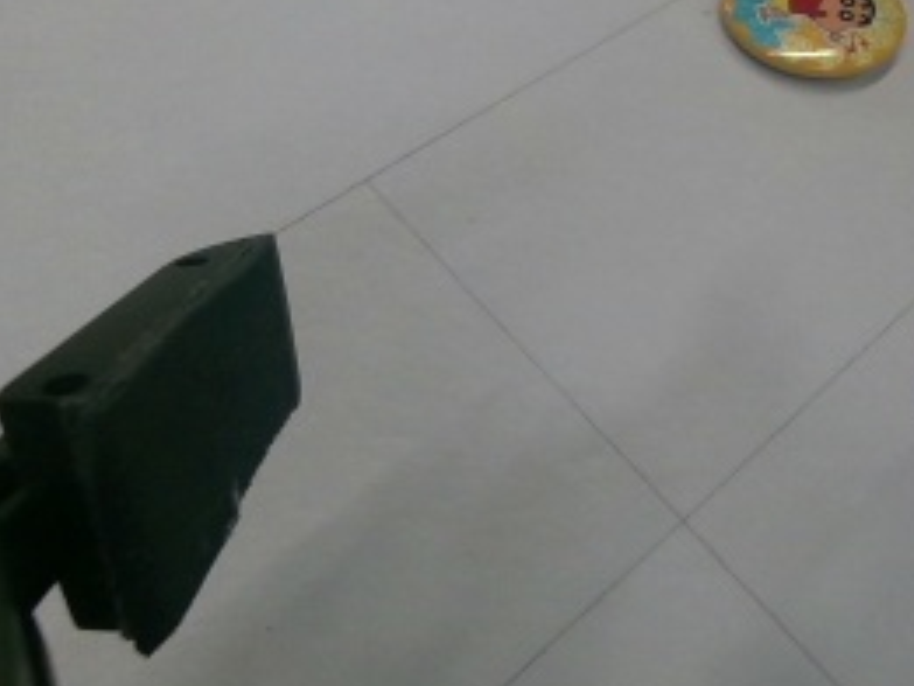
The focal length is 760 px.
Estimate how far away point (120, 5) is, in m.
0.176
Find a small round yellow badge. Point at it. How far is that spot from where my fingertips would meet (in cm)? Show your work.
Where the fingertips would meet: pixel (594, 313), depth ~ 10.8 cm
Small round yellow badge: pixel (810, 5), depth ~ 18.0 cm
Forward = object depth - fingertip depth = 18.0 - 10.8 = 7.2 cm
Right of the fingertips ~ 5.5 cm
Down from the fingertips ~ -7.7 cm
Distance = sqrt(forward**2 + right**2 + down**2) = sqrt(7.2**2 + 5.5**2 + (-7.7)**2) = 11.9 cm
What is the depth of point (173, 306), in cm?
7.4
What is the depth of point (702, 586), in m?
0.123
